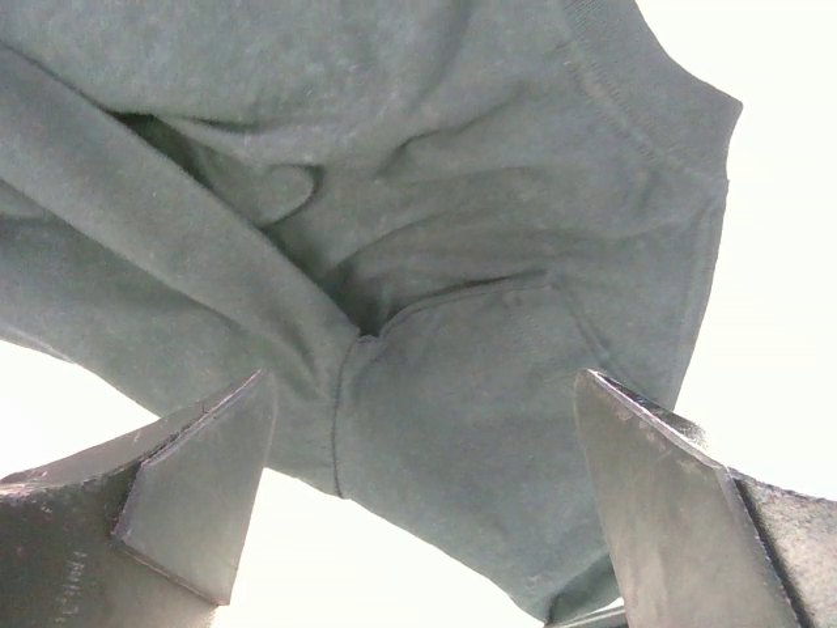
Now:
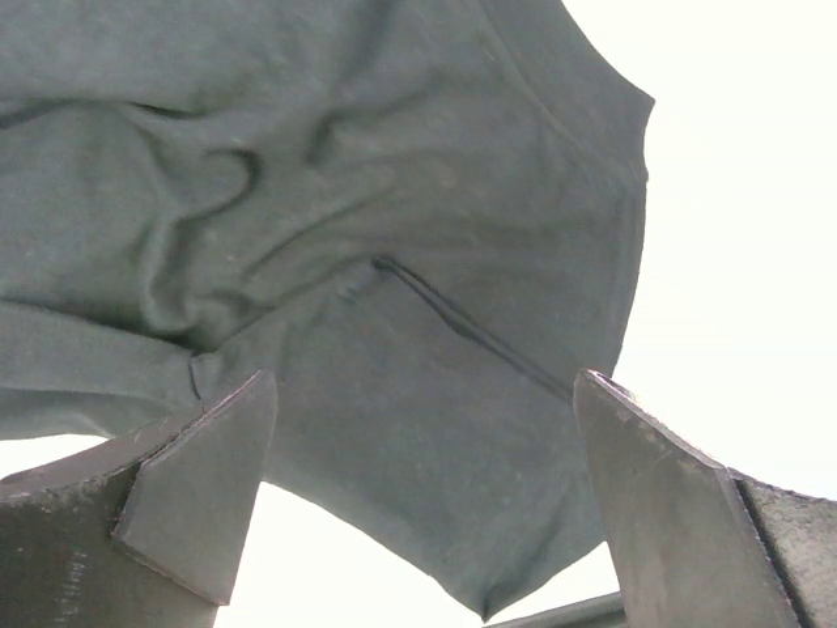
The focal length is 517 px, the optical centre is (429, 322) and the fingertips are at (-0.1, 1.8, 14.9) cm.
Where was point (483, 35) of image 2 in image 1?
[563, 45]
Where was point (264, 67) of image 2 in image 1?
[326, 72]
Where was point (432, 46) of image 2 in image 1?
[512, 57]
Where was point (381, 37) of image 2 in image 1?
[461, 47]
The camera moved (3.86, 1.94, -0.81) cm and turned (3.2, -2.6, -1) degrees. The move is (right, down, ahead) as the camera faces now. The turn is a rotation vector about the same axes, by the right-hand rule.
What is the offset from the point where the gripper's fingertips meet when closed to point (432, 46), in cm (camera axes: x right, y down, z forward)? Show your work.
Same point in image 1: (512, 57)
Lens distortion: small
With the camera's turn undone = (512, 57) rotated by (-3.2, 2.6, 1) degrees = (538, 92)
Shift in x = 538 - 432 = 106 px
Pixels from centre = 538 - 429 = 109 px
Depth = (focal length × move right - pixels from centre × move ahead) / shift = (517 × 3.86 - 109 × (-0.81)) / 106 = (1995.62 - (-88.29)) / 106 = 2083.91 / 106 = 19.7 cm
Right of the camera = (x - centre x) × depth / focal length = (432 - 429) × 19.7 / 517 = 0.1 cm
Down from the camera = (y - centre y) × depth / focal length = (46 - 322) × 19.7 / 517 = -10.5 cm
Offset = (right, down, depth) - fingertips = (0.1, -10.5, 19.7) - (-0.1, 1.8, 14.9) = (0.2, -12.3, 4.8) cm
Between the fingers? no
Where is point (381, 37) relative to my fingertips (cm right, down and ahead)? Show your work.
Same point in image 1: (461, 47)
Lens distortion: small
With the camera's turn undone = (461, 47) rotated by (-3.2, 2.6, 1) degrees = (488, 83)
Shift in x = 488 - 381 = 107 px
Pixels from centre = 488 - 429 = 59 px
Depth = (focal length × move right - pixels from centre × move ahead) / shift = (517 × 3.86 - 59 × (-0.81)) / 107 = (1995.62 - (-47.79)) / 107 = 2043.41 / 107 = 19.1 cm
Right of the camera = (x - centre x) × depth / focal length = (381 - 429) × 19.1 / 517 = -1.8 cm
Down from the camera = (y - centre y) × depth / focal length = (37 - 322) × 19.1 / 517 = -10.5 cm
Offset = (right, down, depth) - fingertips = (-1.8, -10.5, 19.1) - (-0.1, 1.8, 14.9) = (-1.7, -12.3, 4.2) cm
Between the fingers? no
